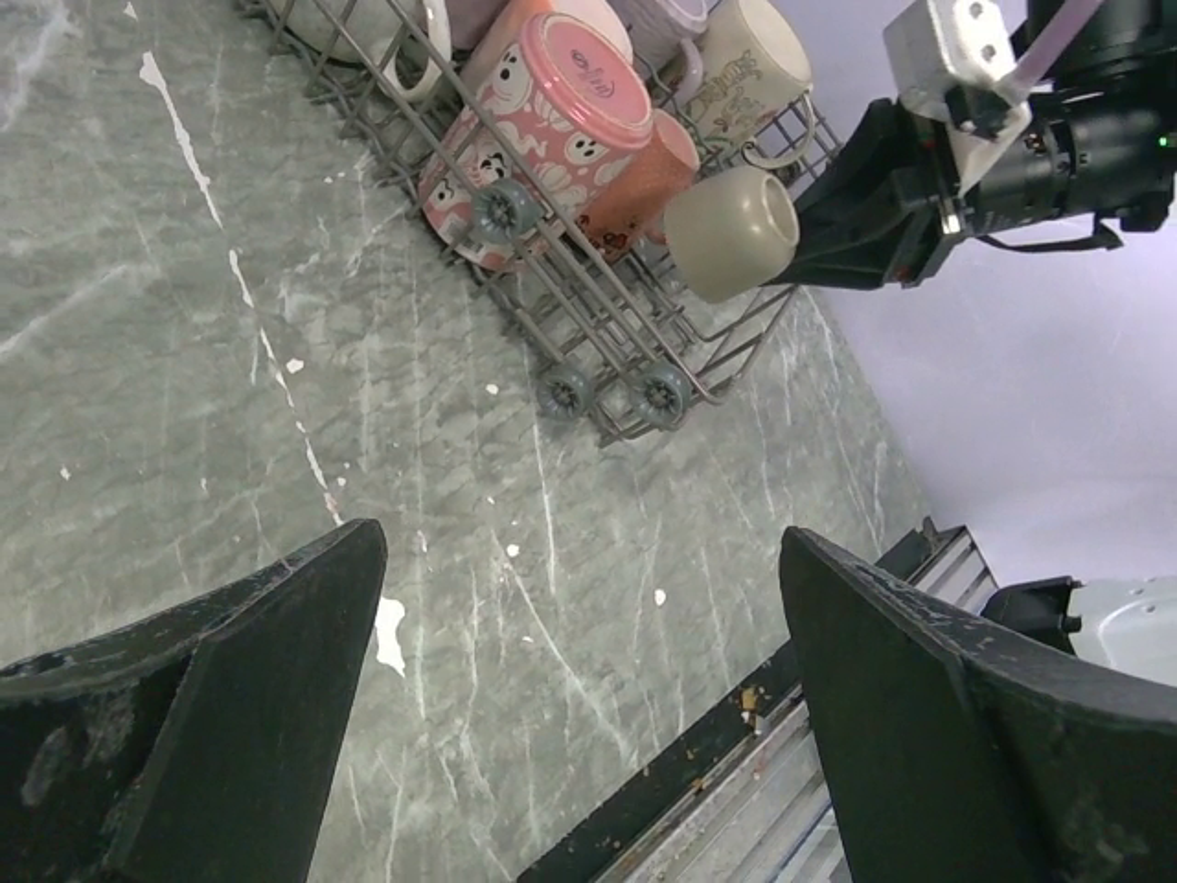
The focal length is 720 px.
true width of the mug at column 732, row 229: 71 millimeters
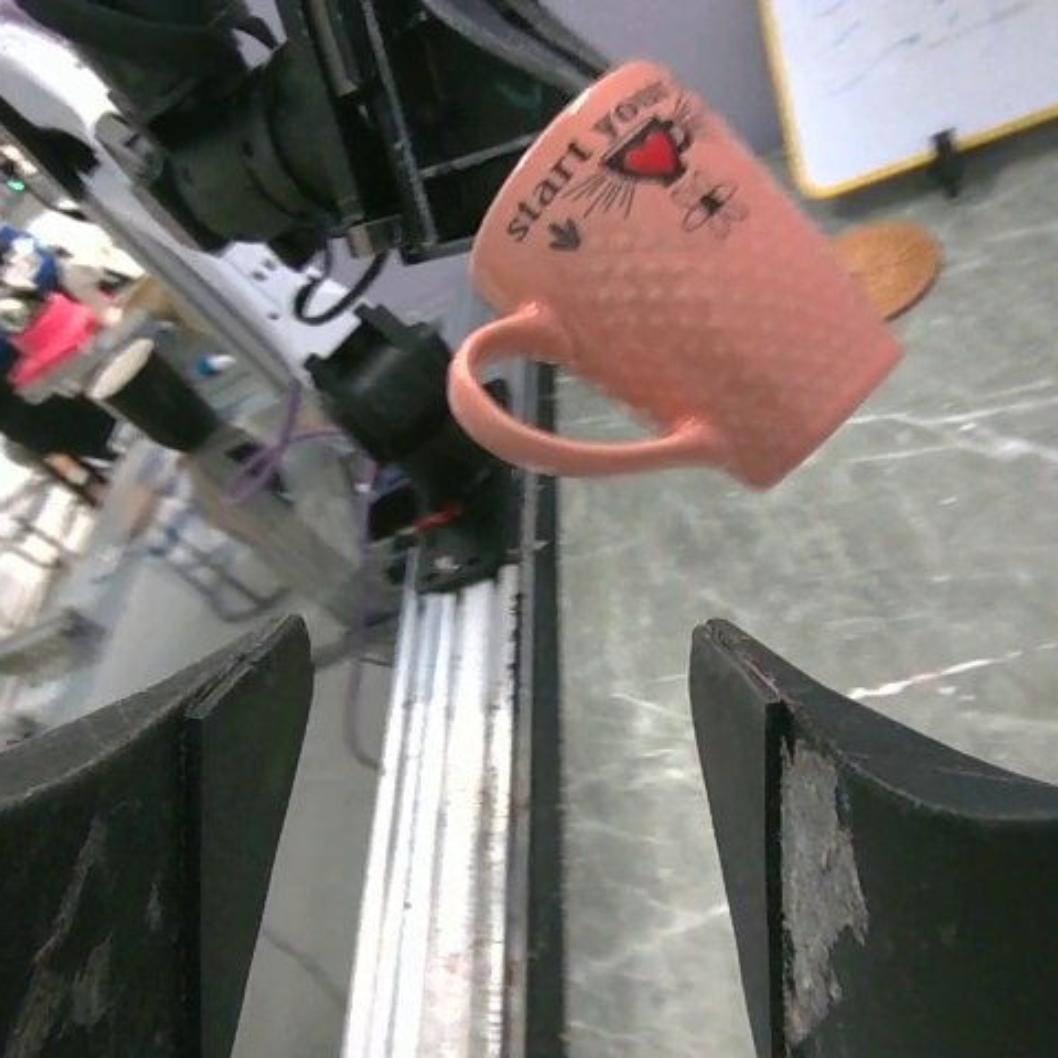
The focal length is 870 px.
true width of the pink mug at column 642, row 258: 88 millimeters
